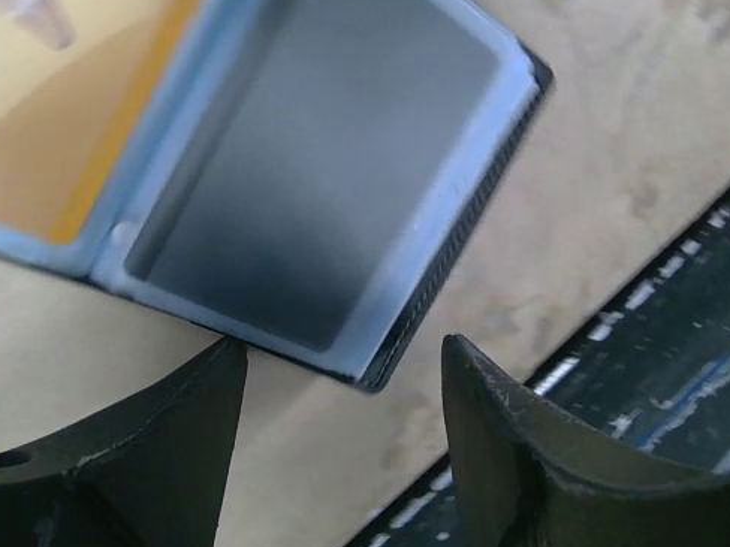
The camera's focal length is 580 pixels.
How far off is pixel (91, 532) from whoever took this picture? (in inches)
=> 2.6 inches
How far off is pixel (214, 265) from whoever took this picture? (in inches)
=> 5.4 inches
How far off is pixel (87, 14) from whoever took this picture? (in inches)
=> 4.5 inches
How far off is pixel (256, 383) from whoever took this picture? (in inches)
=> 6.3 inches
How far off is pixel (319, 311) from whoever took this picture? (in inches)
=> 5.9 inches
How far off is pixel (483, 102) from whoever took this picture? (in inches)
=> 5.7 inches
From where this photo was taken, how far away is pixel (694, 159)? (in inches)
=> 7.8 inches
